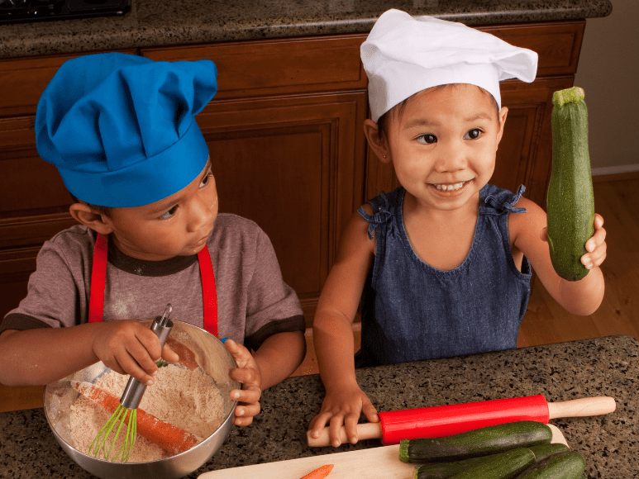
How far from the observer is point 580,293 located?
960 millimetres

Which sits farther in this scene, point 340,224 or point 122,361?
point 340,224

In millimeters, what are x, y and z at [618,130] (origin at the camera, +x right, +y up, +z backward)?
(1157, 421, -2592)

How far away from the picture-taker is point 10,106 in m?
1.58

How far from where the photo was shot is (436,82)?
88 cm

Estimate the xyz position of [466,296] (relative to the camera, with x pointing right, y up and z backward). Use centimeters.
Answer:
(25, -10, -113)

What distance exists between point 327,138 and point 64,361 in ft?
3.45

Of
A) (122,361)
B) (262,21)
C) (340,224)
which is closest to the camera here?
(122,361)

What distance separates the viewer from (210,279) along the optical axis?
1.05m

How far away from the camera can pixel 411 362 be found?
91 cm

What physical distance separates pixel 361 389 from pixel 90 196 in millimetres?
417

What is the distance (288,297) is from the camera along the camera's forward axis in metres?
1.09

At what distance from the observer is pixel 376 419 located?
0.82m

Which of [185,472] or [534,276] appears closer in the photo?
[185,472]

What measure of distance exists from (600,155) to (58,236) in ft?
7.34

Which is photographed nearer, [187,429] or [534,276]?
[187,429]

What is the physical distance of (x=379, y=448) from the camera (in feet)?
2.60

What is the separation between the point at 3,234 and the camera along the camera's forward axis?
178cm

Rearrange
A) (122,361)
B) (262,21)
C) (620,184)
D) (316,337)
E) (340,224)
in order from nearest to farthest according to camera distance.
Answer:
(122,361) → (316,337) → (262,21) → (340,224) → (620,184)

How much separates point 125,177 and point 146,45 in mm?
813

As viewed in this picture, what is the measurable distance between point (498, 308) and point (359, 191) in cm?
78

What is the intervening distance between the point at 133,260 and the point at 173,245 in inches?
6.0

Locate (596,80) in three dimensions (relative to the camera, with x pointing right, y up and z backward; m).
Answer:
(1.01, 0.58, -2.44)
